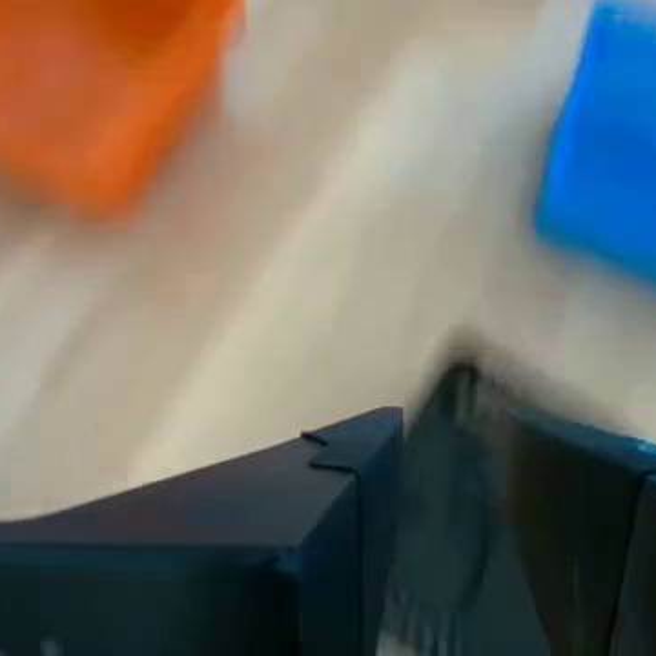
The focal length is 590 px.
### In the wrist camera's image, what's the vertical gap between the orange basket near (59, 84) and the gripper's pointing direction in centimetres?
up by 7.1 cm

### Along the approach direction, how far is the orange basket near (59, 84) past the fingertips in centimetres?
19.5 cm

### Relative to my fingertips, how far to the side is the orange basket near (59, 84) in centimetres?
left by 16.5 cm

